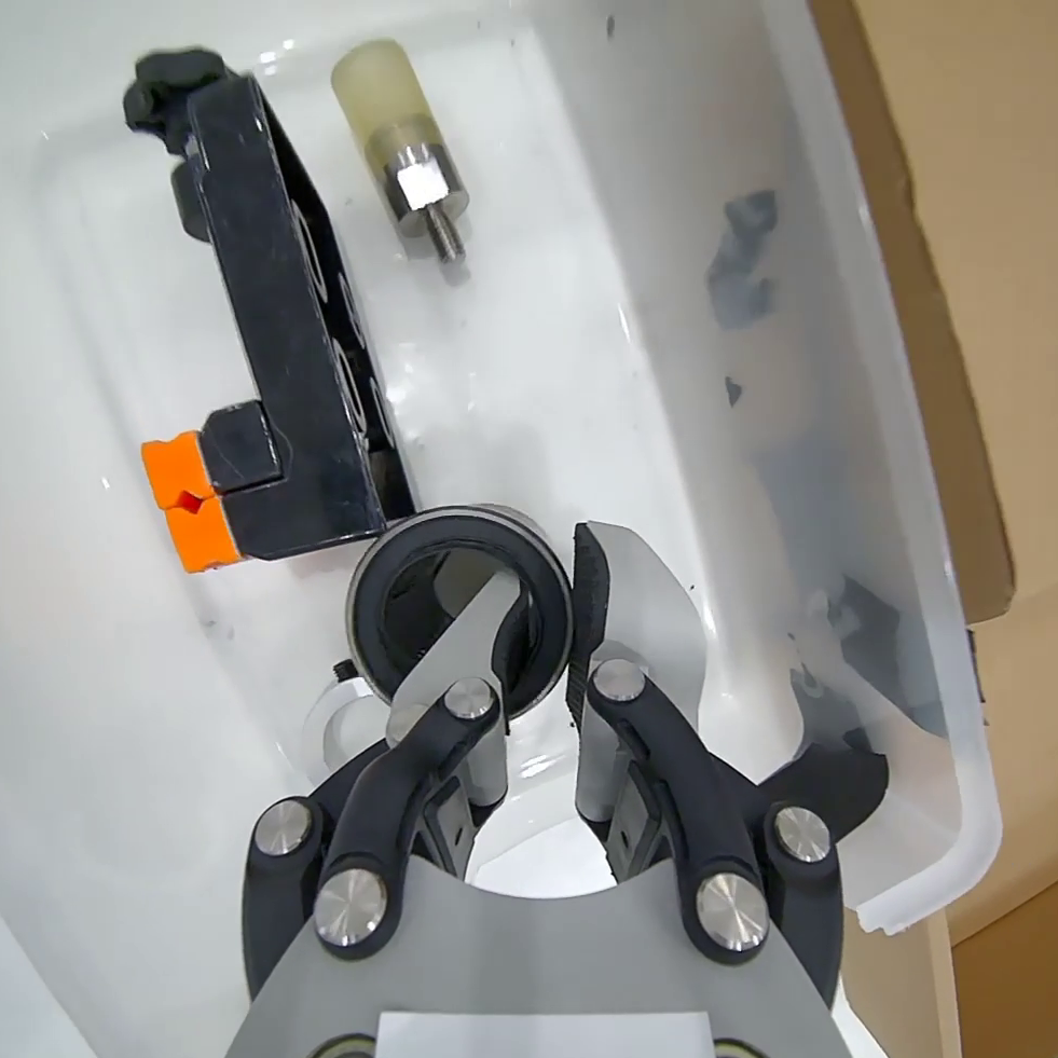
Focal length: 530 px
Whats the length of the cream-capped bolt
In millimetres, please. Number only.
66
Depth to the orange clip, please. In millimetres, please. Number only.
114
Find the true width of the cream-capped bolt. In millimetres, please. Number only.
25
